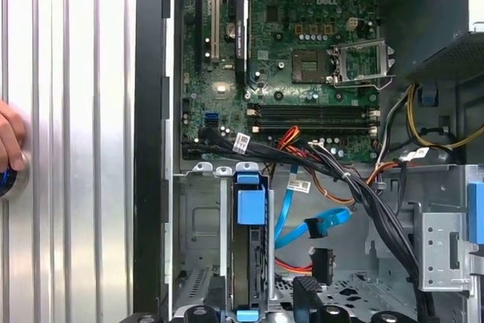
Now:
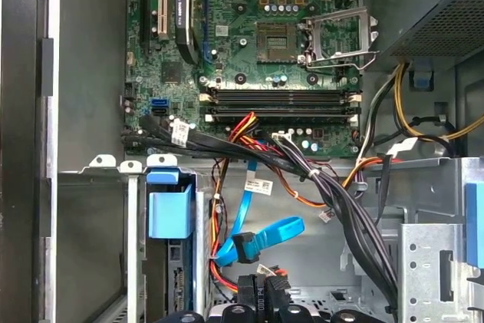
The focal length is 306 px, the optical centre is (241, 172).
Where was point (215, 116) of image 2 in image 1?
[260, 128]
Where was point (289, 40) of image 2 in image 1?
[319, 63]
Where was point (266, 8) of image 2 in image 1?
[301, 36]
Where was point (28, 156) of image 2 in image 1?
[155, 164]
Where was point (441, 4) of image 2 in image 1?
[448, 47]
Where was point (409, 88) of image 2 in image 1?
[418, 104]
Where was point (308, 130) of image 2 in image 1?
[336, 139]
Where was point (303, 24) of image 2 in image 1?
[331, 51]
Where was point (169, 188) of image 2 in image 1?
[250, 187]
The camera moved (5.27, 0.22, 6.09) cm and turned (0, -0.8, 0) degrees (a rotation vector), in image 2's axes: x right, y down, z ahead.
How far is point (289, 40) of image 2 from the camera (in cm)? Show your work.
Same point in image 1: (319, 63)
Lens distortion: small
With the camera's turn undone = (319, 63) rotated by (0, 0.8, 0) degrees = (324, 63)
Parallax in x = 324 - 289 = 35 px
Pixels from centre = 324 - 241 = 83 px
Depth = (focal length · move right - pixels from centre · move ahead) / parallax = (306 · 5.27 - 83 · 6.09) / 35 = (1612.62 - 505.47) / 35 = 1107.15 / 35 = 31.6 cm
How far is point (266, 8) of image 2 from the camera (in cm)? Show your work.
Same point in image 1: (301, 36)
Lens distortion: small
With the camera's turn undone = (301, 36) rotated by (0, 0.8, 0) degrees = (305, 36)
Parallax in x = 305 - 266 = 39 px
Pixels from centre = 305 - 241 = 64 px
Depth = (focal length · move right - pixels from centre · move ahead) / parallax = (306 · 5.27 - 64 · 6.09) / 39 = (1612.62 - 389.76) / 39 = 1222.86 / 39 = 31.4 cm
